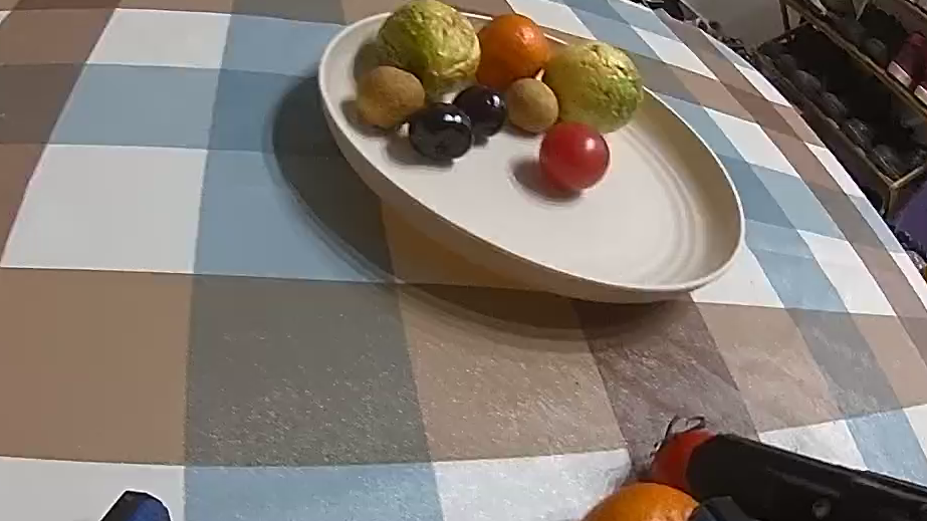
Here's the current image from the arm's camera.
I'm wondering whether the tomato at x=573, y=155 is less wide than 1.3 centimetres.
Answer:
No
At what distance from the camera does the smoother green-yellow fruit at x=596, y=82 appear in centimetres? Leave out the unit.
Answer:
26.7
